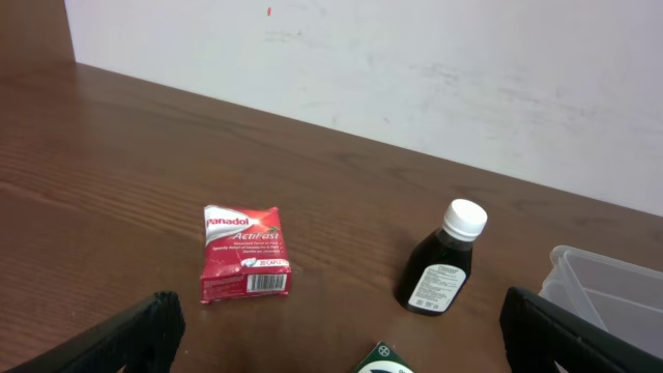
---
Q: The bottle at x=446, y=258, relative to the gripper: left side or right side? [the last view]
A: Right.
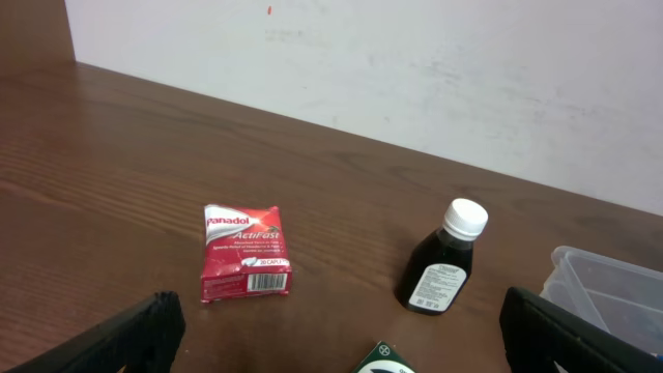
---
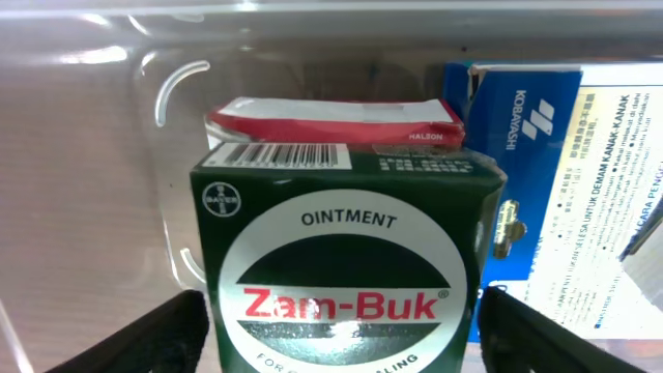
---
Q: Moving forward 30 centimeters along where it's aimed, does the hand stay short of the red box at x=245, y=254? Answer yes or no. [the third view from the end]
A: No.
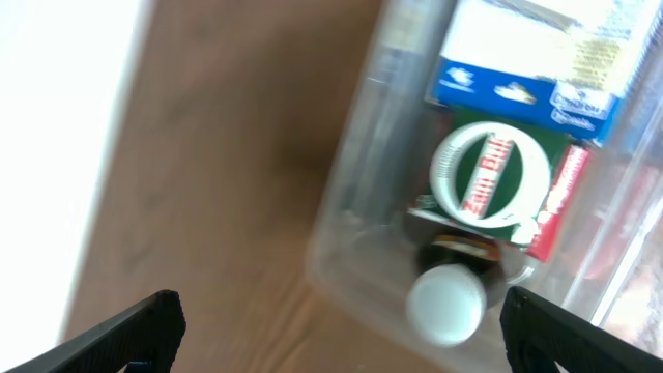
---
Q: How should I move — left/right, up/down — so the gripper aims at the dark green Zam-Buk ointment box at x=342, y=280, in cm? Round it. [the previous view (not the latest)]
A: Right: 0 centimeters, then up: 2 centimeters.
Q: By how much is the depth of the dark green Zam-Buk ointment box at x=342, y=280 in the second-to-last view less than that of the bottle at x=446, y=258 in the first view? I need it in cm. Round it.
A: 20 centimeters.
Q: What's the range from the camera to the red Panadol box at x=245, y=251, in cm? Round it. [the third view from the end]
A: 27 centimeters.
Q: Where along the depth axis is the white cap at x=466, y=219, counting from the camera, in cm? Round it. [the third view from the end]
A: 25 centimeters.
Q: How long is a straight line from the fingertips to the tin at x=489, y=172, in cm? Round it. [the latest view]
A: 14 centimeters.
